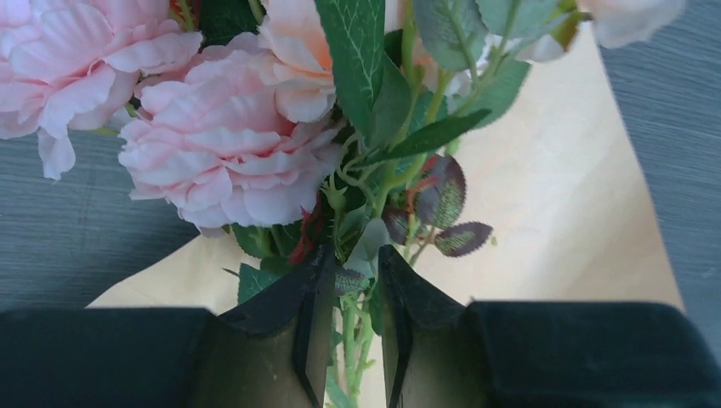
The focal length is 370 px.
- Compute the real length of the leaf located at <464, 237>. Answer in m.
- ~0.029 meters
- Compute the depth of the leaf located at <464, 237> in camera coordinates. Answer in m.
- ~0.182 meters
